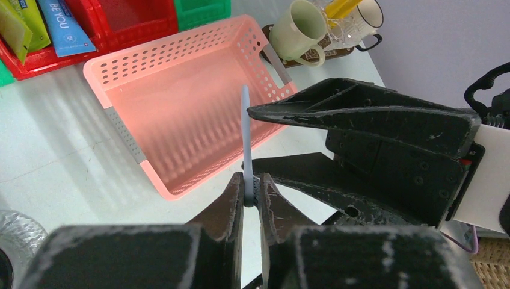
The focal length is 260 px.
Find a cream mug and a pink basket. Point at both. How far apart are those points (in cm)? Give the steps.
Cream mug: at (305, 15), depth ≈ 52.2 cm
Pink basket: at (167, 82), depth ≈ 44.9 cm
Offset in the image plane ≈ 29.7 cm
Depth offset = 52.2 - 44.9 = 7.3 cm
Total distance = √(offset in the image plane² + depth offset²) = √(29.7² + 7.3²) = 30.6 cm
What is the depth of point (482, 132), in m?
0.137
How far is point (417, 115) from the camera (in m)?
0.133
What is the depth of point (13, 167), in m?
0.329
